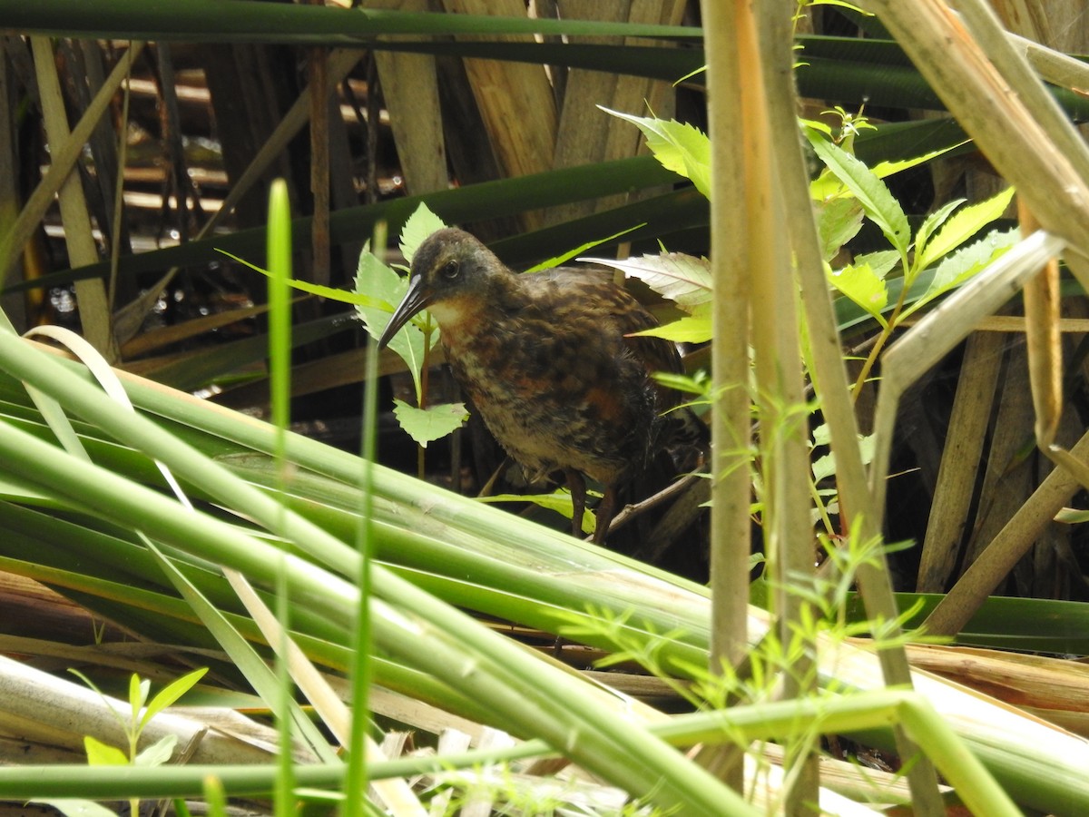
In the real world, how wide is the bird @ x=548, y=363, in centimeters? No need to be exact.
9 centimeters.
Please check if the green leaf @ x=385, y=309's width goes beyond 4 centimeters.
No.
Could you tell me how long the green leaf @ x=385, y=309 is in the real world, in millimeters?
59 millimeters.
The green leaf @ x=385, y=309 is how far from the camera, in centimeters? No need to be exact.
65 centimeters.
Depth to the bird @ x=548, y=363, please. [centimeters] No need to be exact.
78 centimeters.
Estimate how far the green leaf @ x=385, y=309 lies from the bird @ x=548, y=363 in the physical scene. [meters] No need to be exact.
0.15 meters.
